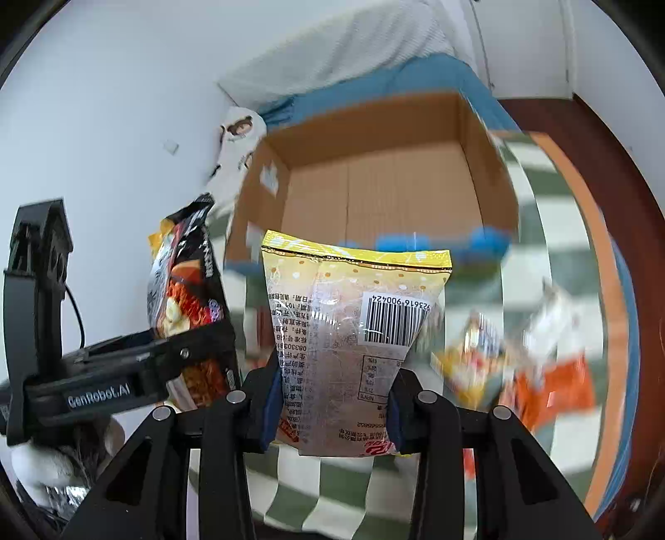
> I'm trying to tell which is farther from the camera, point (228, 177) or the open cardboard box at (395, 187). Don't guess: give 'NOT_FOUND' if it isn't shown.
point (228, 177)
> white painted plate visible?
no
> Can you tell if point (420, 69) is more than 20 in away from the camera?
yes
